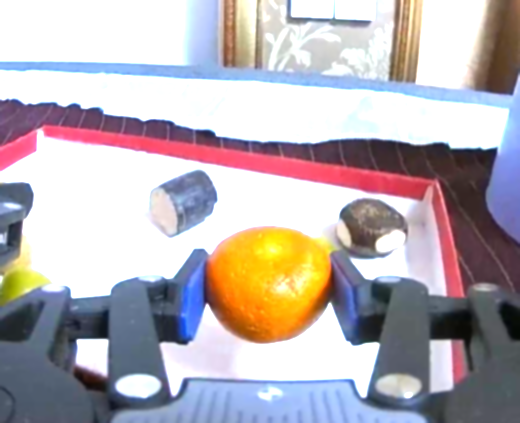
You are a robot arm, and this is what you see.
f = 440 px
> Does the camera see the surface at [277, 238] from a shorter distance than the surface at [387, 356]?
nope
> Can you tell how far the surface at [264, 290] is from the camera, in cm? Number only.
12.0
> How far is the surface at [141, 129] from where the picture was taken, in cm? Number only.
41.8
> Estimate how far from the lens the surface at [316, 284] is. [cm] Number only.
12.4
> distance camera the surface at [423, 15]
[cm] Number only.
86.0
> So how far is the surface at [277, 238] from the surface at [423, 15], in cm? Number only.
91.6
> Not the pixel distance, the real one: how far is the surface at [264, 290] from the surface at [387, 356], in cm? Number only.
5.5
